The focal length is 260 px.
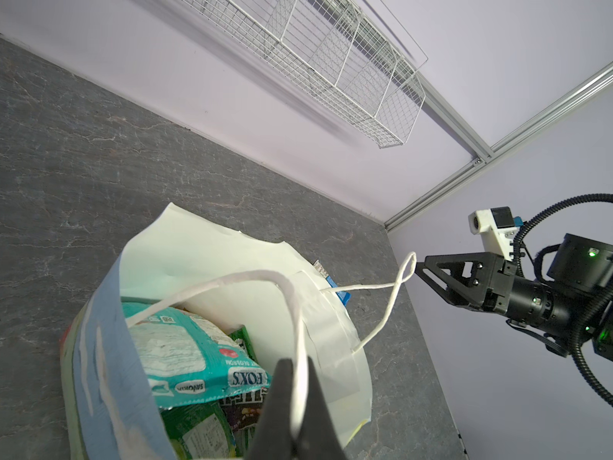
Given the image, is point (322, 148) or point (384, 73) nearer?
point (384, 73)

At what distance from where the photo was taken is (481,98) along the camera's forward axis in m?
0.699

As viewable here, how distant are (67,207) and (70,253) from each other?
0.072 m

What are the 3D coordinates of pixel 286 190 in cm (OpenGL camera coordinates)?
(-5.9, 10.7, -73.5)

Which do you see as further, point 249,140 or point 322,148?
point 322,148

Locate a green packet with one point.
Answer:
[195, 434]

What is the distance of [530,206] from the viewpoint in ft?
2.483

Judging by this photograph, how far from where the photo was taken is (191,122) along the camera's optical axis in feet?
2.076

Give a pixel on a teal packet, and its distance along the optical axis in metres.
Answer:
(187, 350), 0.203 metres

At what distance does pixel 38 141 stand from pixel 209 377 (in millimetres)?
454

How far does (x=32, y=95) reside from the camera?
401mm

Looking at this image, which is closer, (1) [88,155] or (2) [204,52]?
(1) [88,155]

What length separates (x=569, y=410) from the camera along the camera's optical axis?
0.608 m

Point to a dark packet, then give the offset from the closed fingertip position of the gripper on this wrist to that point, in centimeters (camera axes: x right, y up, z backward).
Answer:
(243, 411), offset (-5.4, -11.3, -14.9)

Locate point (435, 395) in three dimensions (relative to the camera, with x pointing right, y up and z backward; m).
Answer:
(0.333, -0.405, -0.710)

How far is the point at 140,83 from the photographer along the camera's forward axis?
54.6cm

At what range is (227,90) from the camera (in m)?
0.589

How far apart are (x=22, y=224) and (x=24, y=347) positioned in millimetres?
150

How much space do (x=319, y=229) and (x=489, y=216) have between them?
16.91 inches

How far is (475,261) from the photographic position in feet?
1.135
